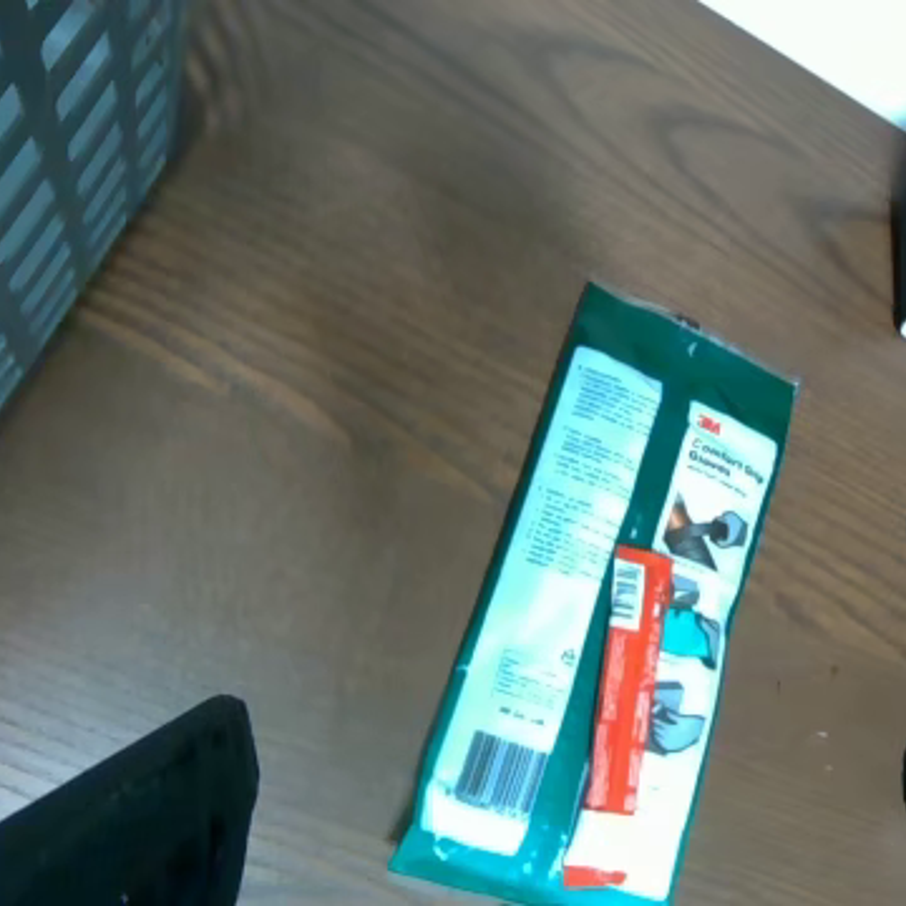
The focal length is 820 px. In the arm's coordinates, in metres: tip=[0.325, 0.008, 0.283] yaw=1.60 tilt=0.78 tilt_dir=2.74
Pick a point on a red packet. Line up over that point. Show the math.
Red packet: at (645, 587)
Where the gripper would land: (315, 674)
Offset right in the picture ≈ 0.152 m
Offset up in the picture ≈ 0.043 m
Picture right, in the arm's axes = (cos(yaw), sin(yaw)) = (cos(1.60), sin(1.60)) = (-0.029, 1.000)
Picture up, in the arm's axes = (-sin(yaw), cos(yaw)) = (-1.000, -0.029)
Move = offset right · picture right + offset up · picture up = 0.152 · (-0.029, 1.000) + 0.043 · (-1.000, -0.029) = (-0.047, 0.151) m
Target = tip + move = (0.325, 0.008) + (-0.047, 0.151) = (0.278, 0.159) m
Length of the move = √((-0.047)² + 0.151²) = 0.158 m
Lined up before moving (within 0.02 m)? 0.158 ≥ 0.02, so no
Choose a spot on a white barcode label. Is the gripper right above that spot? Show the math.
White barcode label: at (504, 766)
Where the gripper would land: (315, 674)
Offset right in the picture ≈ 0.084 m
Offset up in the picture ≈ -0.039 m
Picture right, in the arm's axes = (cos(yaw), sin(yaw)) = (cos(1.60), sin(1.60)) = (-0.029, 1.000)
Picture up, in the arm's axes = (-sin(yaw), cos(yaw)) = (-1.000, -0.029)
Move = offset right · picture right + offset up · picture up = 0.084 · (-0.029, 1.000) + (-0.039) · (-1.000, -0.029) = (0.037, 0.085) m
Target = tip + move = (0.325, 0.008) + (0.037, 0.085) = (0.362, 0.093) m
Length of the move = √(0.037² + 0.085²) = 0.093 m
Lined up (within 0.02 m)? 0.093 ≥ 0.02, so no
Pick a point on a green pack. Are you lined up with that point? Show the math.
Green pack: at (665, 416)
Where the gripper would land: (315, 674)
Offset right in the picture ≈ 0.166 m
Offset up in the picture ≈ 0.133 m
Picture right, in the arm's axes = (cos(yaw), sin(yaw)) = (cos(1.60), sin(1.60)) = (-0.029, 1.000)
Picture up, in the arm's axes = (-sin(yaw), cos(yaw)) = (-1.000, -0.029)
Move = offset right · picture right + offset up · picture up = 0.166 · (-0.029, 1.000) + 0.133 · (-1.000, -0.029) = (-0.138, 0.162) m
Target = tip + move = (0.325, 0.008) + (-0.138, 0.162) = (0.187, 0.170) m
Length of the move = √((-0.138)² + 0.162²) = 0.213 m
Lined up (within 0.02 m)? 0.213 ≥ 0.02, so no
